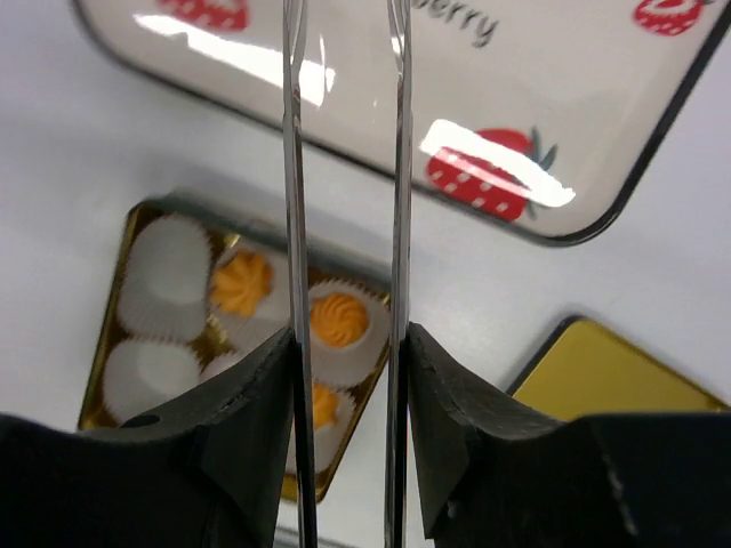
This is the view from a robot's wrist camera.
Does a rightward nudge carry the paper cup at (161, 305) away from the centre or toward the centre of the image?
toward the centre
Which direction, right or left, would a camera pan that heads away from the strawberry-printed tray at (546, 102)?
left
